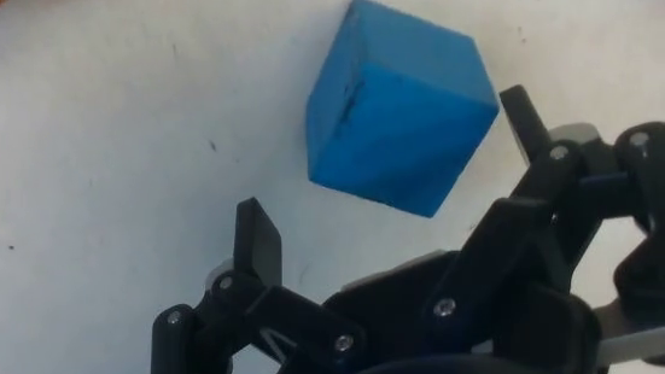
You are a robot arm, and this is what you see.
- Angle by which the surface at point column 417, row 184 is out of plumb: 89 deg
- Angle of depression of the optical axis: 53 deg
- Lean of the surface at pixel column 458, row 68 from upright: 1 deg
